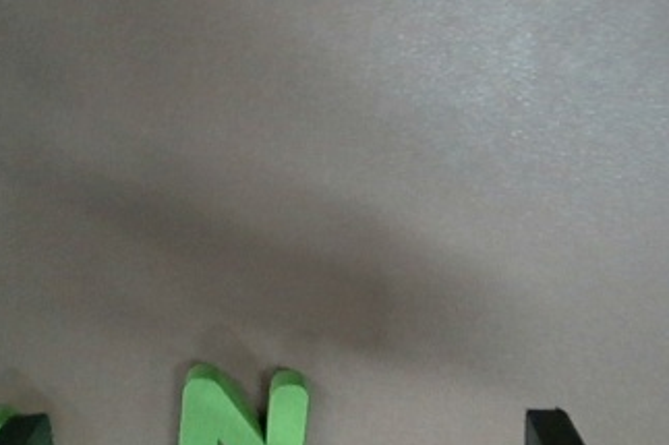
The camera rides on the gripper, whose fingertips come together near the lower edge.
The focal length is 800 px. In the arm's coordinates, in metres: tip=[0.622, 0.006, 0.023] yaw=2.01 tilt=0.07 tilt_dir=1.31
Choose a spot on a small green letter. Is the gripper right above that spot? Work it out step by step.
Small green letter: at (218, 419)
Going straight down, the gripper lands at: (291, 368)
Offset right in the image ≈ -0.017 m
Offset up in the image ≈ -0.011 m
Image right, in the arm's axes = (cos(yaw), sin(yaw)) = (cos(2.01), sin(2.01)) = (-0.425, 0.905)
Image up, in the arm's axes = (-sin(yaw), cos(yaw)) = (-0.905, -0.425)
Move = offset right × image right + offset up × image up = -0.017 × (-0.425, 0.905) + (-0.011) × (-0.905, -0.425) = (0.017, -0.011) m
New position = tip + move = (0.622, 0.006) + (0.017, -0.011) = (0.639, -0.005) m
Distance to move = √(0.017² + (-0.011)²) = 0.02025 m
Lined up (within 0.02 m)? 0.02025 ≥ 0.02, so no
